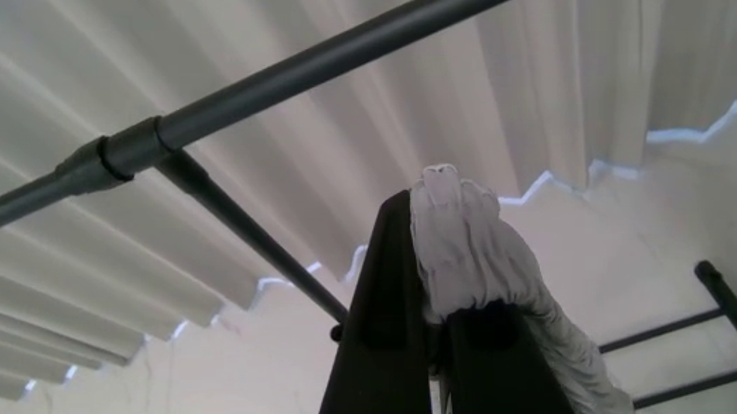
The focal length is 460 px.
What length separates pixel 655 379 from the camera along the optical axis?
3.464 ft

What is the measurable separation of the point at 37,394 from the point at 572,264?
2.008 metres

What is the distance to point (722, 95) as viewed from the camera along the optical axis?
48.98 inches

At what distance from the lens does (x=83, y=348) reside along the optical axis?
1.614m

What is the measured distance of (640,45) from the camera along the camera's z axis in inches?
41.15

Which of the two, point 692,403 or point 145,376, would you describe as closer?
point 692,403

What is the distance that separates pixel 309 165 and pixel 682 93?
1045mm

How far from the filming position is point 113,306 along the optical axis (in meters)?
1.501

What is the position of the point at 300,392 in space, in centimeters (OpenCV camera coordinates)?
(-20.5, 56.7, 137.9)

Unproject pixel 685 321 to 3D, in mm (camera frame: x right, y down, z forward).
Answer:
(782, 283, 1086)

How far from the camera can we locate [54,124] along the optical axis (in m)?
1.015

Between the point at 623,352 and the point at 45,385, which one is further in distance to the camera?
the point at 45,385

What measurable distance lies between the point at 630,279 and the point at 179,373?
4.811ft

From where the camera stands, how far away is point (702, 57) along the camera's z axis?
1132mm

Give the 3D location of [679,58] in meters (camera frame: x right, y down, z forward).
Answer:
(0.789, -0.377, 1.133)

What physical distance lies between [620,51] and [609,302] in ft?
2.093

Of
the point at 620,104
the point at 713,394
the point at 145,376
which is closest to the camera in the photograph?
the point at 713,394

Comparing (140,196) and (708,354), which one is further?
(140,196)

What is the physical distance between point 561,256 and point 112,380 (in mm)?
1622

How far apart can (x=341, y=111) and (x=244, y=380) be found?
93.7cm

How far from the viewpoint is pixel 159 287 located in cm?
147.9

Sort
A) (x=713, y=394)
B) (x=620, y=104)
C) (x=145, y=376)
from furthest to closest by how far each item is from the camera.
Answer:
(x=145, y=376), (x=620, y=104), (x=713, y=394)

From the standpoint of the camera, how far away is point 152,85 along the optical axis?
0.953 metres
